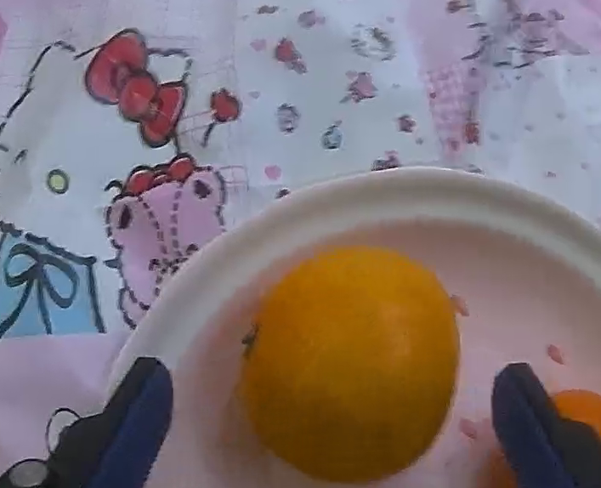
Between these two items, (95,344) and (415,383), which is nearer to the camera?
(415,383)

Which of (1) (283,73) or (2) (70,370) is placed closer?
(2) (70,370)

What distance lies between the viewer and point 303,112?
186 millimetres

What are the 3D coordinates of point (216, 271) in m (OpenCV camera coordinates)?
(-0.025, 0.008, 0.153)

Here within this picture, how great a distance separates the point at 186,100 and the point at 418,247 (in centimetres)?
10.1

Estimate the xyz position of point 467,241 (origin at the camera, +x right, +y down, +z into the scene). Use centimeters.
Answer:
(5.5, -0.1, 16.8)

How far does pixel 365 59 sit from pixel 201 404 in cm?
13.7

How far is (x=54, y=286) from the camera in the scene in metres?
0.159

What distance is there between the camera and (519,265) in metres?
0.167

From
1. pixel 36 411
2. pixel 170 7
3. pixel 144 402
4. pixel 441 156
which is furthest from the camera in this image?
pixel 170 7

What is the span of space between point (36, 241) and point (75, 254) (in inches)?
0.60

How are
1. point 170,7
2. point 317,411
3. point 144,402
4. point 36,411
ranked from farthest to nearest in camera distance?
1. point 170,7
2. point 36,411
3. point 317,411
4. point 144,402

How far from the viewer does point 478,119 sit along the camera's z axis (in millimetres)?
193

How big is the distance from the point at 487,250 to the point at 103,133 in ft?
0.474

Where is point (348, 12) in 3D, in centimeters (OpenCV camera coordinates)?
(1.9, -9.4, 19.8)

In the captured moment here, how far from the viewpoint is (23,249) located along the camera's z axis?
162 millimetres

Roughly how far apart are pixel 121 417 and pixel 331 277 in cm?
6.1

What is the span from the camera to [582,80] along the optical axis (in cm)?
19.9

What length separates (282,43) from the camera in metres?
0.193

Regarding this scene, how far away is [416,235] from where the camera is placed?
0.552 ft

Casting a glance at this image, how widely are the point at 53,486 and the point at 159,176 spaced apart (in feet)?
0.413

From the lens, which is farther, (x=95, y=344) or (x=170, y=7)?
(x=170, y=7)

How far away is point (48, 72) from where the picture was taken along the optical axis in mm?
198
